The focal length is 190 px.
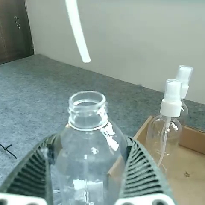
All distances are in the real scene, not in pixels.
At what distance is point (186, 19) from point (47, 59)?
1.580ft

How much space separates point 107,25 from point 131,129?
295 millimetres

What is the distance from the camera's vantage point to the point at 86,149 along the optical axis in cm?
10.8

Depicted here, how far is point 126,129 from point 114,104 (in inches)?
3.46

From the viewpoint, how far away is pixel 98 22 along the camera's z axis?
1.727 feet

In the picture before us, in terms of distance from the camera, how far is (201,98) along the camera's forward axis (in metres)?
0.45

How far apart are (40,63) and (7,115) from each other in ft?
0.99

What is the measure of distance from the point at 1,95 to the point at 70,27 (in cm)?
28.5

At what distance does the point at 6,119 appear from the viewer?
40.1 centimetres

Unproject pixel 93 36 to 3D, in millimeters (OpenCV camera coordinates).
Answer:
(-27, -190, 558)

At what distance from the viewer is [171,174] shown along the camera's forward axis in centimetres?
28.9

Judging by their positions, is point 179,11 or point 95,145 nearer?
point 95,145

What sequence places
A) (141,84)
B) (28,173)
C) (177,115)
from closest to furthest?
1. (28,173)
2. (177,115)
3. (141,84)

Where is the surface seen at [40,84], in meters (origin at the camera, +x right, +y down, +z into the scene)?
(-0.176, -0.051, 0.537)

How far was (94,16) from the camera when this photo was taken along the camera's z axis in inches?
20.68

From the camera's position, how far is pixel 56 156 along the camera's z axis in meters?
0.11

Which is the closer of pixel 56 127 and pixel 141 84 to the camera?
pixel 56 127

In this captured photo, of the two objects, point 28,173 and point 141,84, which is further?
point 141,84

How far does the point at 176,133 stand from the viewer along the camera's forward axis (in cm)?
24.5

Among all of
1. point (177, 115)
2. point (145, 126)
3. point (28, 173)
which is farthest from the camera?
point (145, 126)

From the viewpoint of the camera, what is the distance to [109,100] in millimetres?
463

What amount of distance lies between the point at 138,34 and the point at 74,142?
42.5 centimetres

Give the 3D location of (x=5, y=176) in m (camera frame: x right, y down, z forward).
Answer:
(-0.144, 0.110, 0.283)
